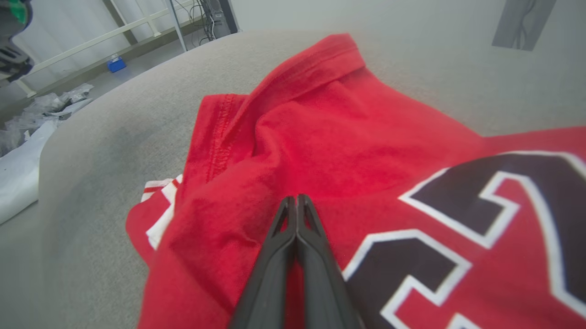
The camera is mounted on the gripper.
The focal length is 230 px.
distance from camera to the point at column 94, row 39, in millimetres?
1373

